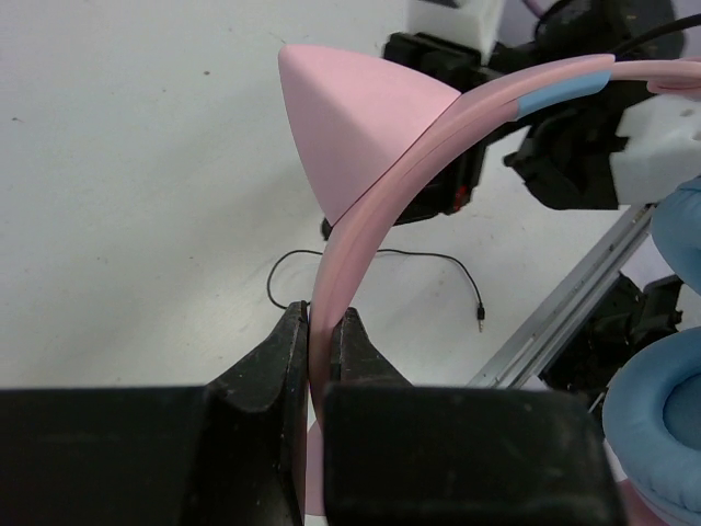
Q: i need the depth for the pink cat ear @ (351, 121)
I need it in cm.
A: Approximately 10.9 cm.
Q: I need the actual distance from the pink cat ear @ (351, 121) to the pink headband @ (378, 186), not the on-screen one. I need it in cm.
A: Approximately 1.8 cm.
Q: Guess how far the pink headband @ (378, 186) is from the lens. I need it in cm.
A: Approximately 10.9 cm.
